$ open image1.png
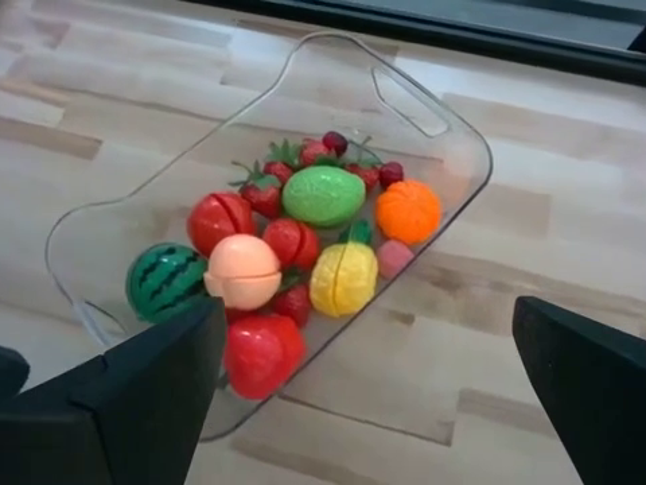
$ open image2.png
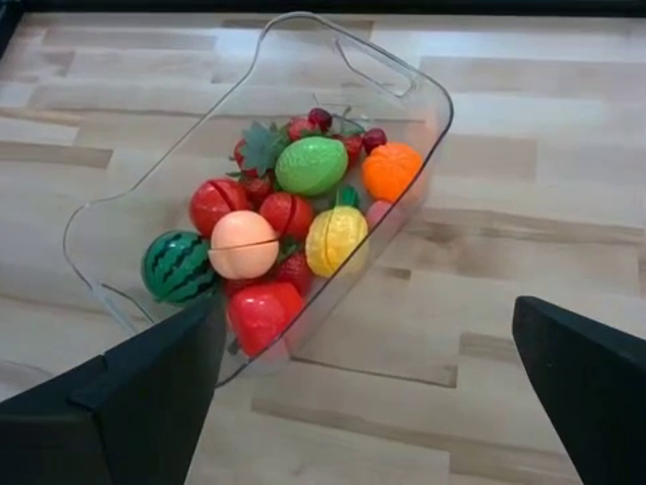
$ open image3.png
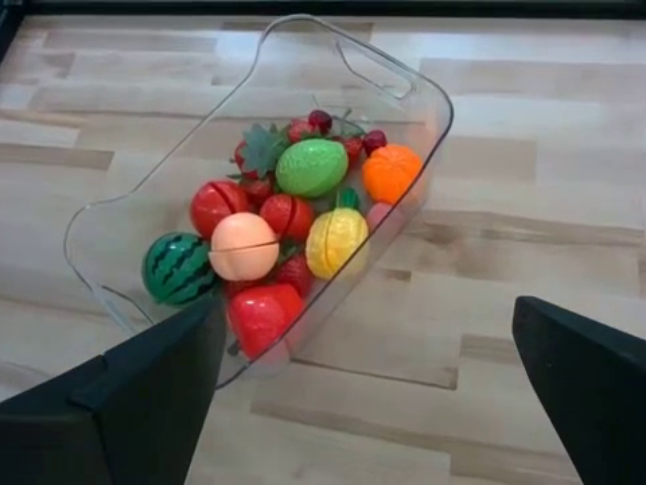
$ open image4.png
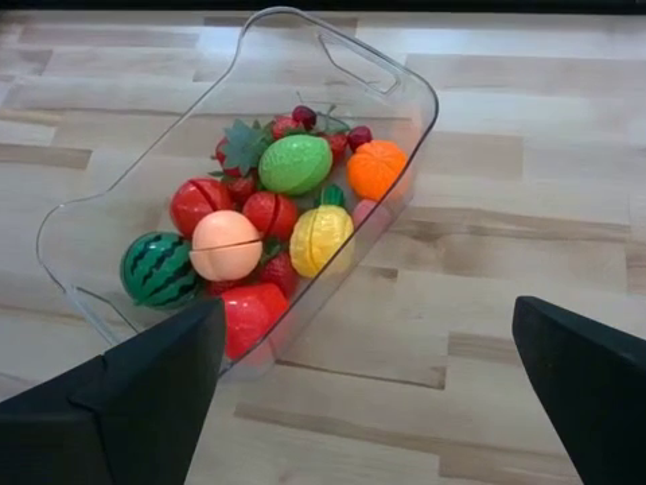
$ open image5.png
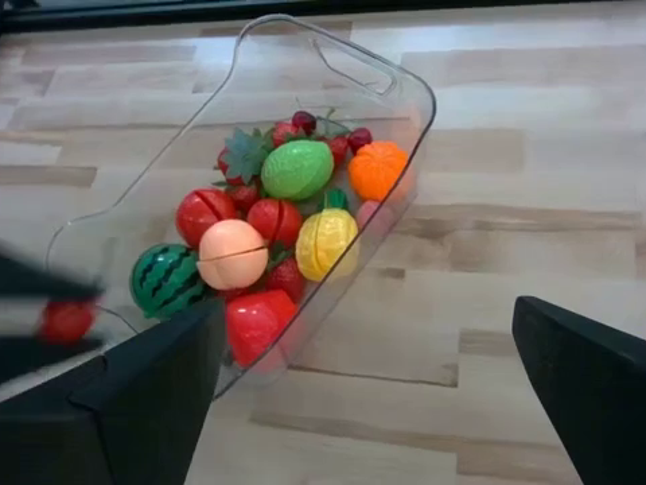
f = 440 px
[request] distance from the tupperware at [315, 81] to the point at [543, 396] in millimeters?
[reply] 397
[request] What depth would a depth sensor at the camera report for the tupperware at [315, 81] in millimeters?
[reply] 437
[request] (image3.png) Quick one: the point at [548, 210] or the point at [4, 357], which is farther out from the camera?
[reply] point at [4, 357]
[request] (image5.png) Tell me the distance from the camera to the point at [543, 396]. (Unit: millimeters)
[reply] 95
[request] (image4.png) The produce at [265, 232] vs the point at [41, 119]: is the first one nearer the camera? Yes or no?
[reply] yes
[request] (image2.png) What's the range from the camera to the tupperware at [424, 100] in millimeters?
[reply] 413
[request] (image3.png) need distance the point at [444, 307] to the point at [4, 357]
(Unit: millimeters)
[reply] 395
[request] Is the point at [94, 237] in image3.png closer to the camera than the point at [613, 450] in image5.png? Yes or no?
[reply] no
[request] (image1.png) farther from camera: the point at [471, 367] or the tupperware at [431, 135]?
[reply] tupperware at [431, 135]
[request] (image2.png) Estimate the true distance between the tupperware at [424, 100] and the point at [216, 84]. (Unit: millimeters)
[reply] 219
